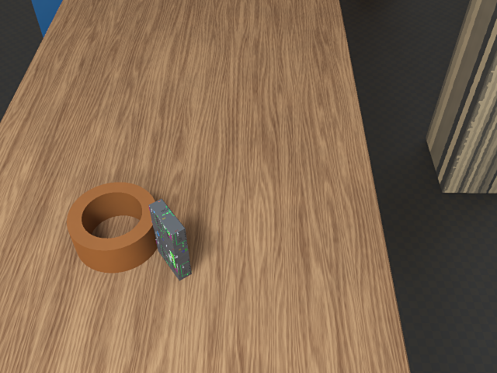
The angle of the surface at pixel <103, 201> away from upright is 0°.
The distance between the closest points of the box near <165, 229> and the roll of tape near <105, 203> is 0.004 meters.
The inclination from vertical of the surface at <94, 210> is 0°.
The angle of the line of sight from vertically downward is 43°.
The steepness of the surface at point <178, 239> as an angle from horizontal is 90°.
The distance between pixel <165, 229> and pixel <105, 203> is 0.144 meters.
